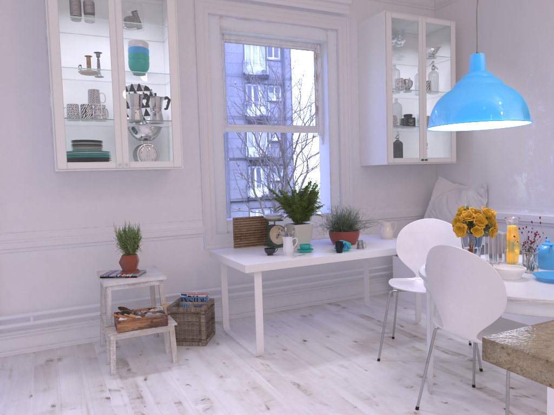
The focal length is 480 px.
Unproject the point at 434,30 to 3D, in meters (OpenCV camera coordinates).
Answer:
(1.42, -1.60, 4.33)

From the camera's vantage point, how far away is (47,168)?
336 centimetres

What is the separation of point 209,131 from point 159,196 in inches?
25.9

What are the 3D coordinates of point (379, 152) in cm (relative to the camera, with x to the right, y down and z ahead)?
(91, -49, 425)

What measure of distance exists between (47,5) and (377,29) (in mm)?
2613

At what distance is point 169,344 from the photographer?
3.21m

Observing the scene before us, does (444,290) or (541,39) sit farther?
(541,39)

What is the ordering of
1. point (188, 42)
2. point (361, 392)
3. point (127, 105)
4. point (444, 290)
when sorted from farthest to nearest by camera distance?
point (188, 42) → point (127, 105) → point (361, 392) → point (444, 290)

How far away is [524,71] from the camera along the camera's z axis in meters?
3.98

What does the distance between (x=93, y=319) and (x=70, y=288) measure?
0.29 meters

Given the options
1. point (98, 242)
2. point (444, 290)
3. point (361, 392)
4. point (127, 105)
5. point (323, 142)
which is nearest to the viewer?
point (444, 290)

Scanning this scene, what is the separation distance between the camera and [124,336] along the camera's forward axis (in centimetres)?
290

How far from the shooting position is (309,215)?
3.68 meters

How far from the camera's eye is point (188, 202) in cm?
382

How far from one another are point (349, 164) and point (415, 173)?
0.80 meters

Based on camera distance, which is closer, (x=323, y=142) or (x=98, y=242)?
(x=98, y=242)

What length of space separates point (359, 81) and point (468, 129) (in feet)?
5.42

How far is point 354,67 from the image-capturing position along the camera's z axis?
445 centimetres

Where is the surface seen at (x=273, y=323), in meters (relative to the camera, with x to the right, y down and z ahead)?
(-0.03, 0.92, 3.79)

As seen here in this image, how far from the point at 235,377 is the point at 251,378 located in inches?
3.9

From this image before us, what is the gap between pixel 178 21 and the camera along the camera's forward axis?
3.72 metres

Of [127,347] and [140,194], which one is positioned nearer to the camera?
[127,347]

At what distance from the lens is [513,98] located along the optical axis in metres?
2.53
